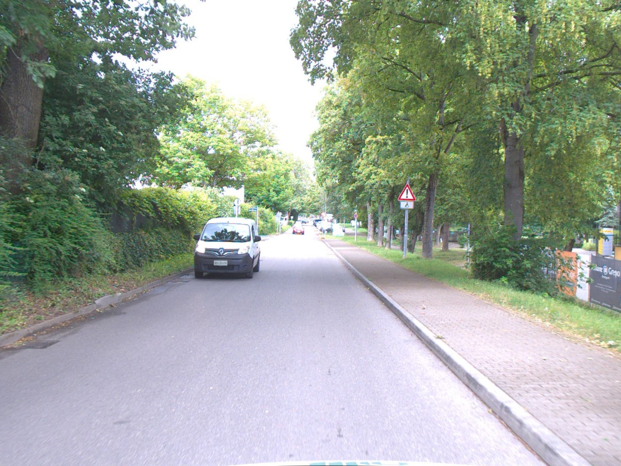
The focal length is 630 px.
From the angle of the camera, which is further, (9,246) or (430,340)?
(9,246)

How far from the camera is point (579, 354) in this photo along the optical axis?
7067 millimetres

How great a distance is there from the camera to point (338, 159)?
1649 inches

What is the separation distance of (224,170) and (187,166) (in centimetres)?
738

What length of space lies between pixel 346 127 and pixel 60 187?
32123mm

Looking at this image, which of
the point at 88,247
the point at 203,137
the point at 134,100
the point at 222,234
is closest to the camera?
the point at 88,247

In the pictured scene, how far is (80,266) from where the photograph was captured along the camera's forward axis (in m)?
12.5

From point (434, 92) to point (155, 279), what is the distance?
36.7 feet

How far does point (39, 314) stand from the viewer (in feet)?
32.0

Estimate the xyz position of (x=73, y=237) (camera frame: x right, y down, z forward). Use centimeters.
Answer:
(-439, 7, 1172)

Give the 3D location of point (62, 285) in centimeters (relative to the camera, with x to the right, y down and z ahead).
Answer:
(-456, 92, 1165)

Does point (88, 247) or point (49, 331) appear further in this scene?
point (88, 247)

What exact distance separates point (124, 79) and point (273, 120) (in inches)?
1766

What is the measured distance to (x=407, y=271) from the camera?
21.1m

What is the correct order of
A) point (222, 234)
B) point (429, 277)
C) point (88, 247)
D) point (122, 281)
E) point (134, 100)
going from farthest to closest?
point (222, 234) > point (429, 277) > point (122, 281) > point (134, 100) > point (88, 247)

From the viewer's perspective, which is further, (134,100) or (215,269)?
(215,269)

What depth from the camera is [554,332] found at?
8639mm

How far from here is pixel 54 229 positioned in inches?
446

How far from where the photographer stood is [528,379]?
19.5 feet

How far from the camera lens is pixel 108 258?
14547 millimetres

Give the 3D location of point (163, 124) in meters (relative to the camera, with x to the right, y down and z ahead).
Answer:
(-3.36, -2.37, 14.44)

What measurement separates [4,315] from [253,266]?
10.5 m

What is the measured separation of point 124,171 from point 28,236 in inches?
105
